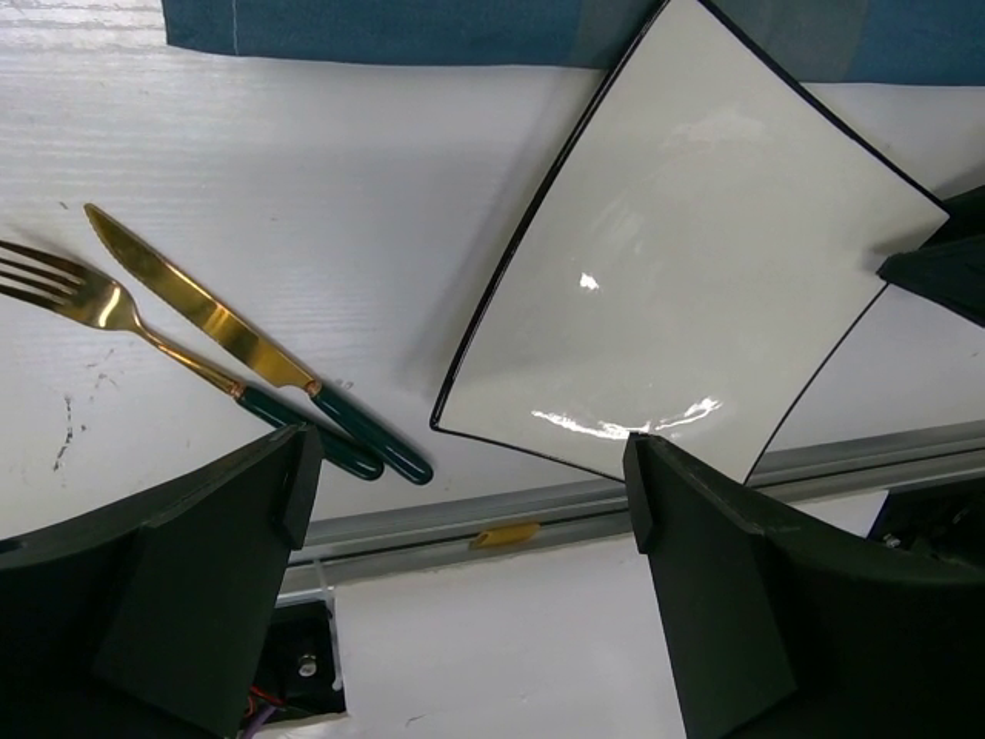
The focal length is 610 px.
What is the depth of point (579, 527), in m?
0.388
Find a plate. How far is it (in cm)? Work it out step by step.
Position in the image: (705, 231)
Endpoints: (539, 454), (813, 98)
Size in pixels = √((813 - 539)² + (454 - 98)²) = 449 px
Physical size ≈ 21.6 cm
Depth = focal length · physical size / size in pixels = 610 · 21.6 / 449 = 29.3 cm
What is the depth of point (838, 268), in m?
0.335
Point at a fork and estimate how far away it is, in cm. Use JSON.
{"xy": [70, 288], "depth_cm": 23.7}
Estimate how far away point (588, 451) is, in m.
0.338
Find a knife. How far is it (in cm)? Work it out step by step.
Position in the image: (170, 284)
Endpoints: (91, 223), (428, 481)
Size in pixels = √((428 - 91)² + (481 - 223)²) = 424 px
Physical size ≈ 19.0 cm
Depth = focal length · physical size / size in pixels = 610 · 19.0 / 424 = 27.3 cm
